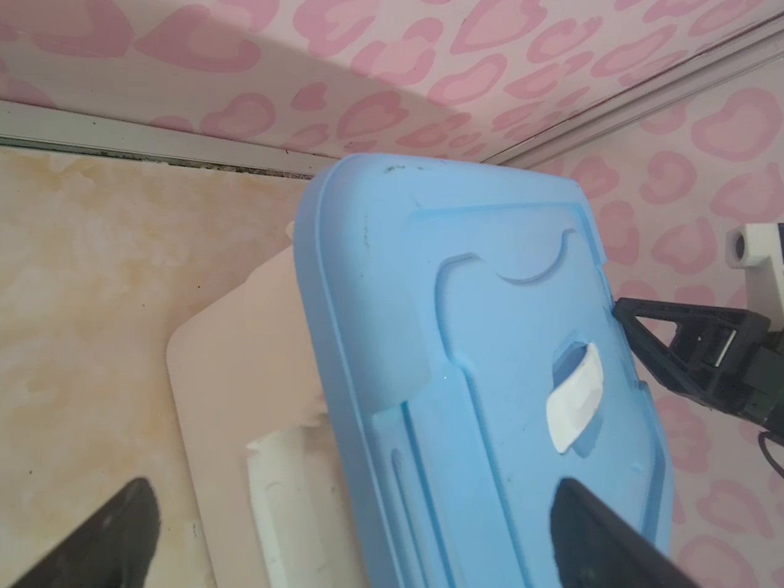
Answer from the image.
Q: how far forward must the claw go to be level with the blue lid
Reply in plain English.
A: 10.1cm more.
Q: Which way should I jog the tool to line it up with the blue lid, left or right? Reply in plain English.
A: It's right for the blue lid.
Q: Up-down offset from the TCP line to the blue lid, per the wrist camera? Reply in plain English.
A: I'd say 1.0cm up.
